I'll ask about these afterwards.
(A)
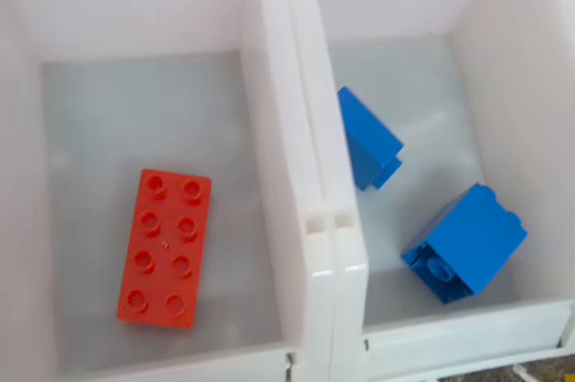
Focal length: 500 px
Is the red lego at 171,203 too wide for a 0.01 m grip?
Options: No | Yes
Yes

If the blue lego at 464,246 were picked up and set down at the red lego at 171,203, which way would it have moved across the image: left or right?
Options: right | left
left

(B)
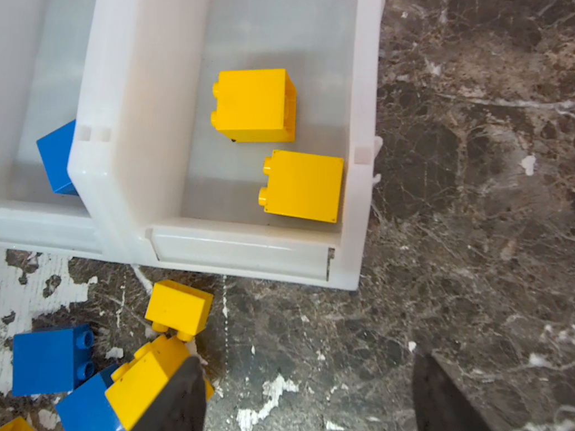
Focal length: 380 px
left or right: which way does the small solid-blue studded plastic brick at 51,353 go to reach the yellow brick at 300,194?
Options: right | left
right

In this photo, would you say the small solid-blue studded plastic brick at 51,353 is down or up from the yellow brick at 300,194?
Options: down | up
down

